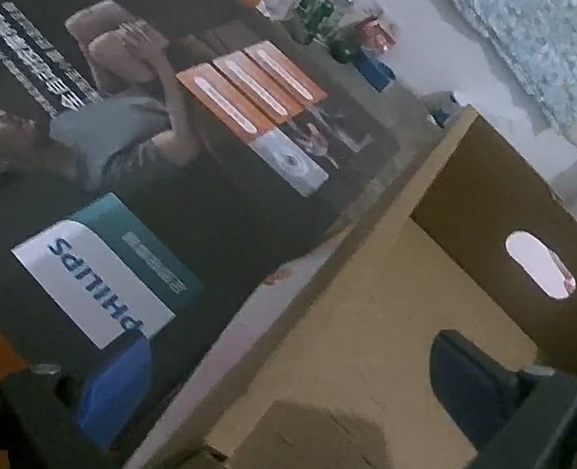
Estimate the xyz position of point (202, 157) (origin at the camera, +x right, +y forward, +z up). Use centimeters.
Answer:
(-7.3, 49.9, 6.6)

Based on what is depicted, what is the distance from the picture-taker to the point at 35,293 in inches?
13.34

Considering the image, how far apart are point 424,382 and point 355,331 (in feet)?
0.214

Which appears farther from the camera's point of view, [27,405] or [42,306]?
[42,306]

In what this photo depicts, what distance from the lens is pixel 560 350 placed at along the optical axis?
0.506 m

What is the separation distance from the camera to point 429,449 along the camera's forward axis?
37.1 centimetres

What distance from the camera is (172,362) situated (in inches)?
14.45

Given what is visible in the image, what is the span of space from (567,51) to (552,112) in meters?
0.215

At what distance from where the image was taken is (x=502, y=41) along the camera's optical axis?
1.751m

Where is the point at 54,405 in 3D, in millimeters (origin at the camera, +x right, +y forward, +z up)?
(-37, 87, -28)

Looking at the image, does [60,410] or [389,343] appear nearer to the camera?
[60,410]

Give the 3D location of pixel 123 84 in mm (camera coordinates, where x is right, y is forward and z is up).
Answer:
(-146, 495, 131)

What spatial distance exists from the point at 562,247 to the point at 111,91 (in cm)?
40.6

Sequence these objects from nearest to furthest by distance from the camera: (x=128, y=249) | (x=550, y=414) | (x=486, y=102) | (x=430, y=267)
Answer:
(x=550, y=414) → (x=128, y=249) → (x=430, y=267) → (x=486, y=102)

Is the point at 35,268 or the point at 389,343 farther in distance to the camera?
the point at 389,343

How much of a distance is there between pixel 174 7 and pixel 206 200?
27.5cm

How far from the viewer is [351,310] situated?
1.339 ft

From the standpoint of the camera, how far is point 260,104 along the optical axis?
595 millimetres

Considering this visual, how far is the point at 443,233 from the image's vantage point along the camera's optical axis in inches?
20.07

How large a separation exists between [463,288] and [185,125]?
283 millimetres

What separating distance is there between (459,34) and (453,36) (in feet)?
0.075

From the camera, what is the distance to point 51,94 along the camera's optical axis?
17.31 inches

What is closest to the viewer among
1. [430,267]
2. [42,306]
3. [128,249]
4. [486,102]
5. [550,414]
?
[550,414]
